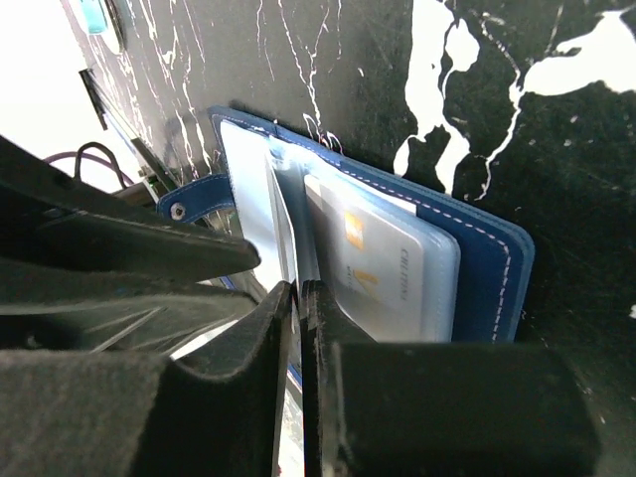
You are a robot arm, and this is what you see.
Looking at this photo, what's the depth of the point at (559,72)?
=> It's roughly 6.2 centimetres from the lens.
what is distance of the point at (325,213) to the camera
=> About 13.1 centimetres from the camera.
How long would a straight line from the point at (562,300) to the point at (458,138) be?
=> Looks like 4.0 centimetres.
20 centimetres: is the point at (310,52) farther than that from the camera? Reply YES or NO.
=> NO
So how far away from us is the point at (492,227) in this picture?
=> It's roughly 8.1 centimetres from the lens.
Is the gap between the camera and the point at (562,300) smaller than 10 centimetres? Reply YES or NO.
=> YES
